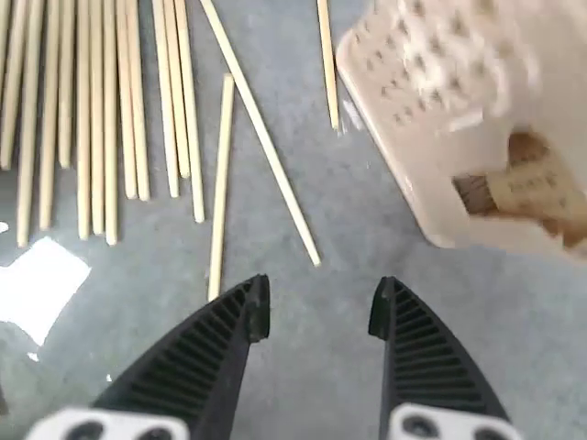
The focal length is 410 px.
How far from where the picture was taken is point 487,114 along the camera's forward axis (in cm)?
14.9

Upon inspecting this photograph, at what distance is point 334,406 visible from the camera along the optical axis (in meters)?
0.26

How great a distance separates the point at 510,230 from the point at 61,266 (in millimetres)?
233

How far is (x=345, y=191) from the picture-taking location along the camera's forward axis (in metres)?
0.26

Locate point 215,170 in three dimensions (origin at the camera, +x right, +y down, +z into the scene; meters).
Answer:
(-0.052, -0.029, 0.245)

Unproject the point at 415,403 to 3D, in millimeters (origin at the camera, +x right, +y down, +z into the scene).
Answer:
(22, 36, 81)

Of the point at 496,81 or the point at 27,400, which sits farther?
the point at 27,400

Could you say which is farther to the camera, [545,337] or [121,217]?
[545,337]

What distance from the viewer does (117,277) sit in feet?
0.78

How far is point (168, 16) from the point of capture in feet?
0.78

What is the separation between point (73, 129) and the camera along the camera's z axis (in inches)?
9.23

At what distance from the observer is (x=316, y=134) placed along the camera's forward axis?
0.830ft

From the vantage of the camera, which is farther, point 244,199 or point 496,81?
point 244,199

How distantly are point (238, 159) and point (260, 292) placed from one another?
138mm

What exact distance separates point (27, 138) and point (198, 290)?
0.12 meters

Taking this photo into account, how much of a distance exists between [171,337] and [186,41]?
19.4cm

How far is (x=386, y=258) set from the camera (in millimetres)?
261
